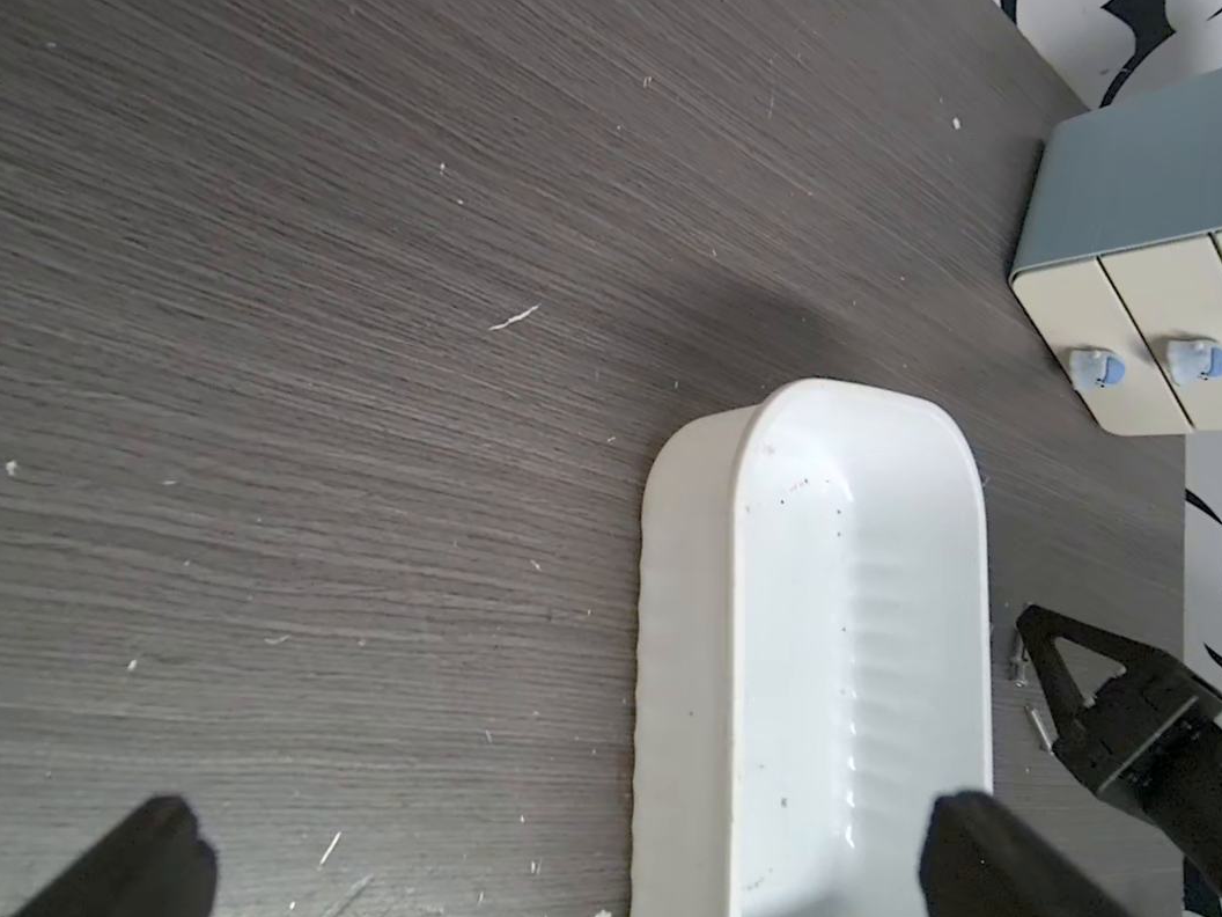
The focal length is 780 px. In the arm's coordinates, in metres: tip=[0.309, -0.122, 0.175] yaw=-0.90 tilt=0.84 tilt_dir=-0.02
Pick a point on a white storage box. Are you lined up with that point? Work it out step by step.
White storage box: pixel (814, 518)
Where the gripper would land, going straight down: (222, 664)
Gap right in the image ≈ 0.265 m
Gap up in the image ≈ 0.040 m
Image right, in the arm's axes = (cos(yaw), sin(yaw)) = (cos(-0.90), sin(-0.90)) = (0.622, -0.783)
Image up, in the arm's axes = (-sin(yaw), cos(yaw)) = (0.783, 0.622)
Move = gap right × image right + gap up × image up = 0.265 × (0.622, -0.783) + 0.040 × (0.783, 0.622) = (0.196, -0.183) m
Target = tip + move = (0.309, -0.122) + (0.196, -0.183) = (0.505, -0.305) m
Length of the move = √(0.196² + (-0.183)²) = 0.268 m
Lined up (within 0.02 m)? 0.268 ≥ 0.02, so no
